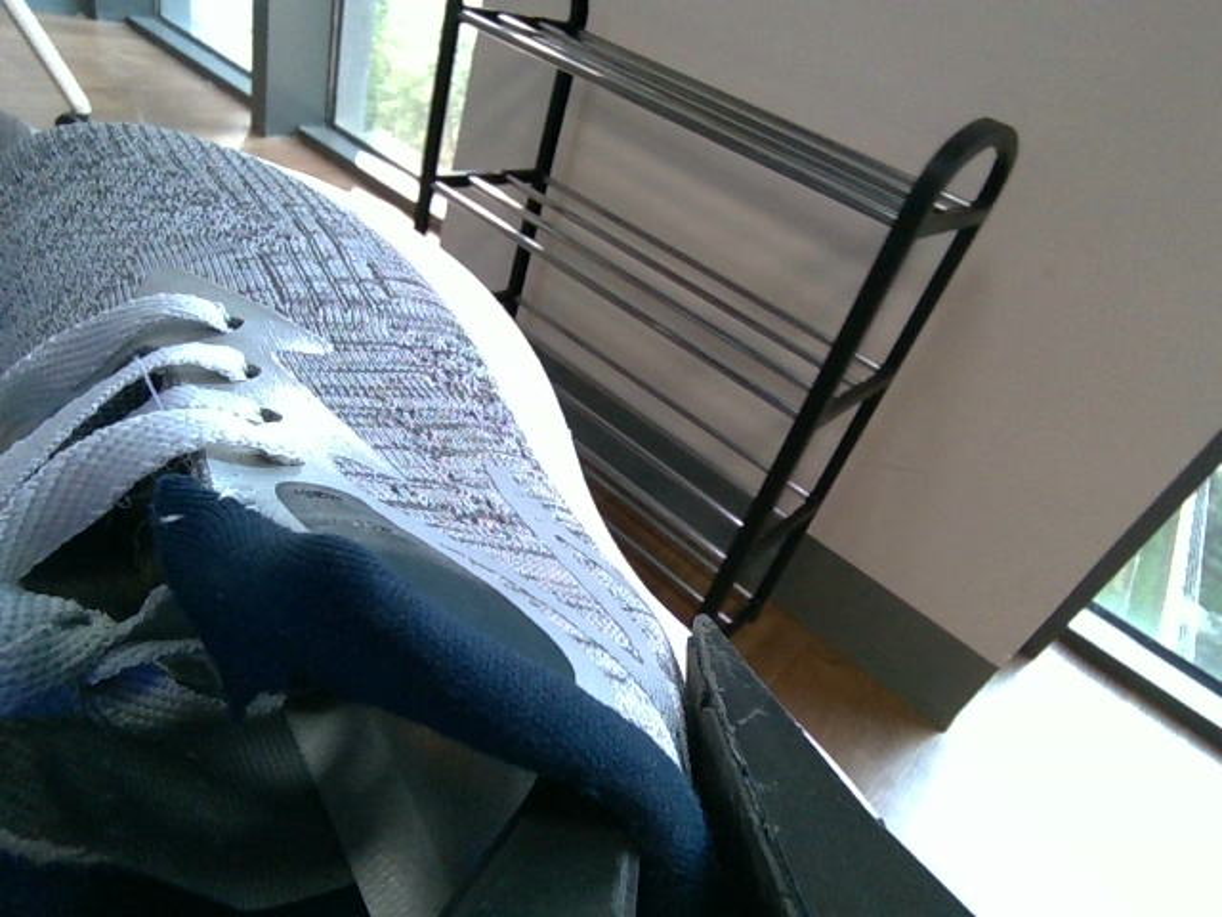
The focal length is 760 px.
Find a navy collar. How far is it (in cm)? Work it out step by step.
Position in the image: (384, 631)
Opposite edges: (163, 565), (706, 823)
Apparent span = sqrt((706 - 163)^2 + (823 - 565)^2) = 601 px
True span: about 5.6 cm
Distance = focal length * true span / apparent span = 760 * 5.6 / 601 = 7.1 cm
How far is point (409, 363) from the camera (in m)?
0.130
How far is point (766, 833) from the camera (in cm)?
6.4
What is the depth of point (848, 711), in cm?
85.3
